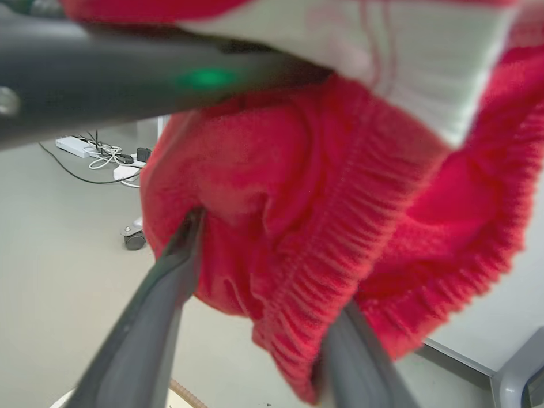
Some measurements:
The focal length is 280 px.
The spot at pixel (528, 295) nearer to the lens than the spot at pixel (465, 346)? Return a boolean.
Answer: true
Quick one: depth of the spot at pixel (59, 275) (centimeters)?
Answer: 65.4 cm
Would the spot at pixel (32, 287) be more than 40 cm from the camera in this shot? Return a boolean.
Answer: true
Of the two, the spot at pixel (193, 384) and the spot at pixel (85, 281), which is closest to the camera?
Answer: the spot at pixel (193, 384)
Could you estimate how far the spot at pixel (98, 263) is from the camera (centimeters)?
Answer: 71.7 cm
Give an estimate of the distance between the spot at pixel (59, 275) and the spot at pixel (98, 263). Use centimeters.
Answer: 9.5 cm
